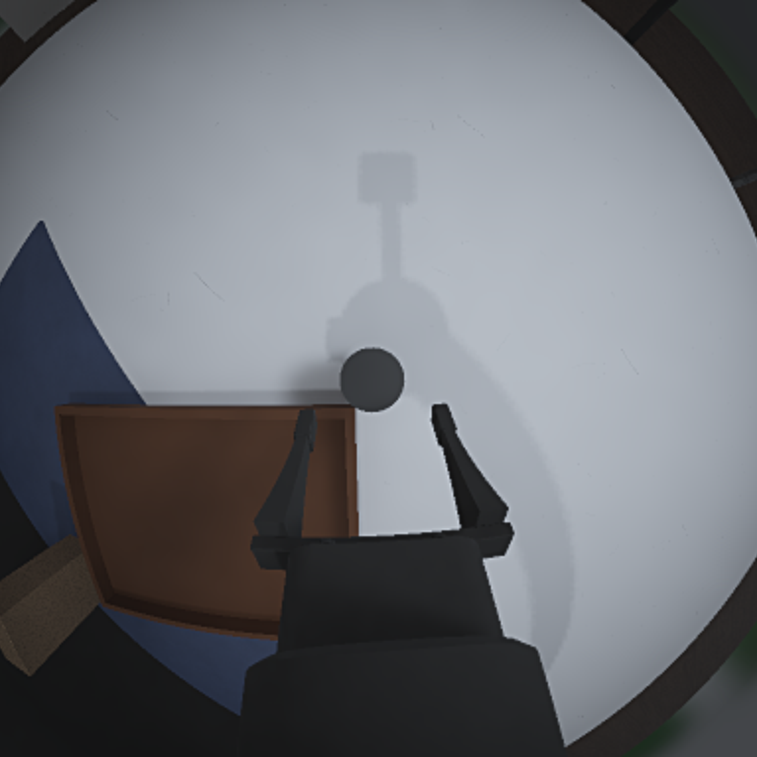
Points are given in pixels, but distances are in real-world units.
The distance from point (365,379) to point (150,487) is 224 mm.
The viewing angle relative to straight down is 5 deg.
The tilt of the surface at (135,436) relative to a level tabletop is 0 deg.
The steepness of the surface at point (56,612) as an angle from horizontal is 90 deg.
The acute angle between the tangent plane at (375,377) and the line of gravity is 90 deg.
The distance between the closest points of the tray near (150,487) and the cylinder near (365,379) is 4 mm.
